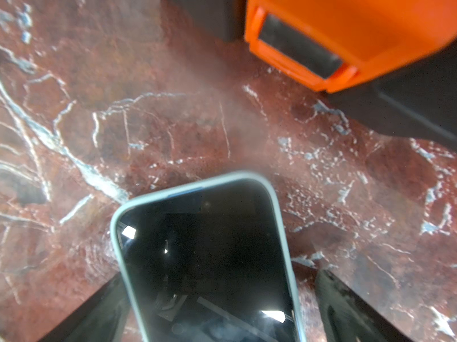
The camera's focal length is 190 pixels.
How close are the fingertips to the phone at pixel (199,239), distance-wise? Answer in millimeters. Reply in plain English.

From the fingertips, the distance to the phone at pixel (199,239) comes to 23 millimeters.

